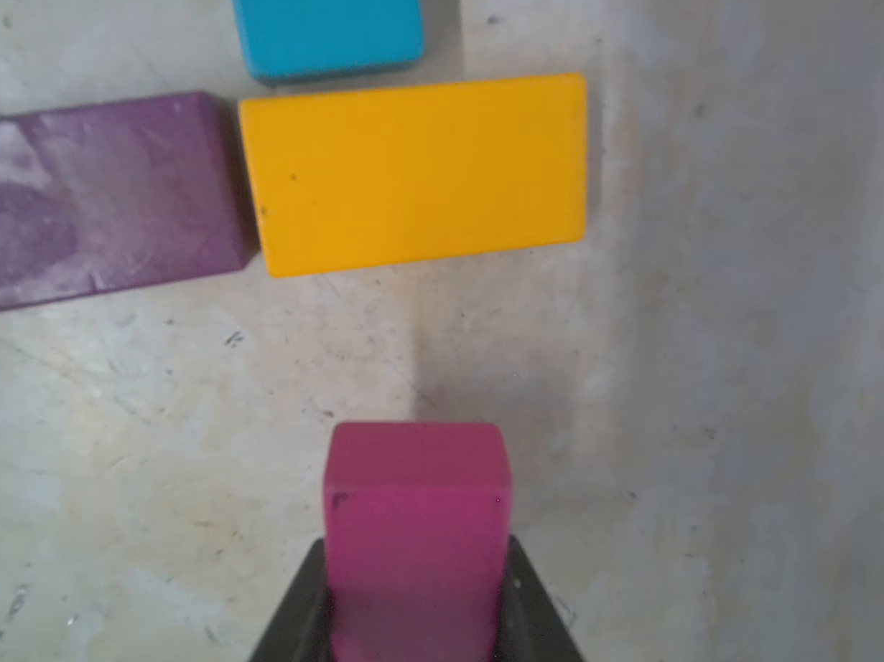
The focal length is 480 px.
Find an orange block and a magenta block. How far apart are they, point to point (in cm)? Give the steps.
Orange block: at (413, 173), depth ≈ 8.7 cm
Magenta block: at (416, 522), depth ≈ 7.3 cm
Gap across the image ≈ 5.2 cm
Depth gap = 8.7 − 7.3 = 1.4 cm
Total distance = √(gap across the image² + depth gap²) = √(5.2² + 1.4²) = 5.4 cm
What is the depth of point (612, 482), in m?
0.127
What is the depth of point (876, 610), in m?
0.154
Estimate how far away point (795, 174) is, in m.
0.113
